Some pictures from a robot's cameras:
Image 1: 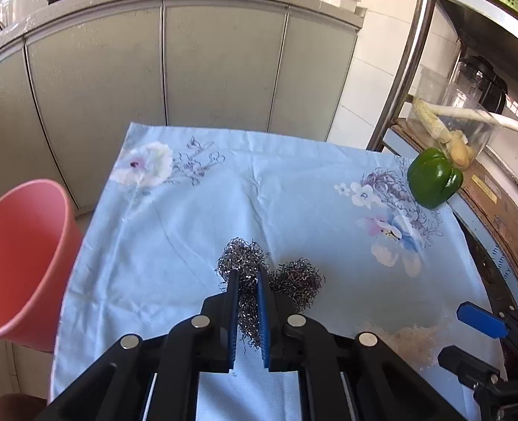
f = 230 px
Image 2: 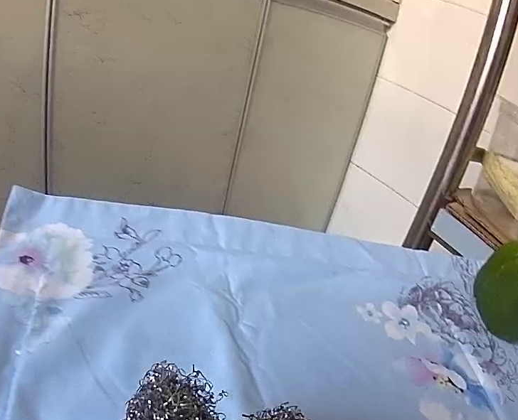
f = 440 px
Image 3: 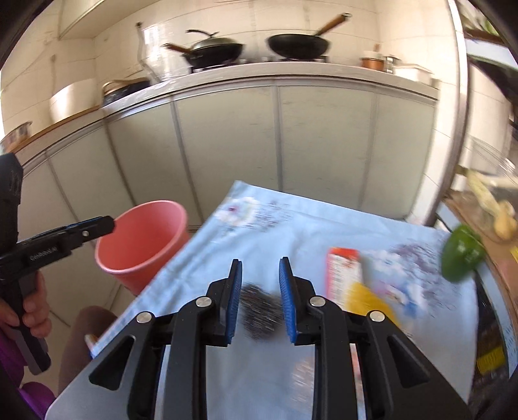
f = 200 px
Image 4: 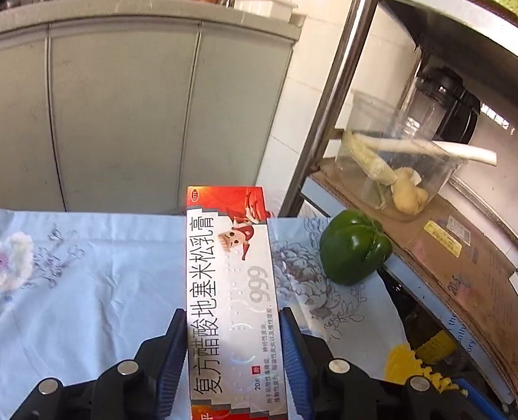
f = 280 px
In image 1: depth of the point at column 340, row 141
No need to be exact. 42in
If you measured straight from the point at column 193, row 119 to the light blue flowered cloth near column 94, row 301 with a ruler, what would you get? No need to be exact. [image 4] 27in
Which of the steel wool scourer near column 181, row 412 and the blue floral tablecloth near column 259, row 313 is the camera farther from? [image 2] the blue floral tablecloth
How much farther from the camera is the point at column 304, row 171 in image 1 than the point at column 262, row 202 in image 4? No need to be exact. 6in
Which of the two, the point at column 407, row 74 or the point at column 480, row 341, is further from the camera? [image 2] the point at column 407, row 74
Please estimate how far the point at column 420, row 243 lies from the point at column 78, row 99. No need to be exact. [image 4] 31in
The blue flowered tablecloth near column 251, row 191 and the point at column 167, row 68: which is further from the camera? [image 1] the point at column 167, row 68
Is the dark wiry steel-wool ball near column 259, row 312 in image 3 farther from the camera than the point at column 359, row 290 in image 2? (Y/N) N
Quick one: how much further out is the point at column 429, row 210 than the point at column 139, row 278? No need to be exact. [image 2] 10in
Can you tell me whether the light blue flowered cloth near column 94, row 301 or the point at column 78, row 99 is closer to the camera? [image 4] the light blue flowered cloth near column 94, row 301
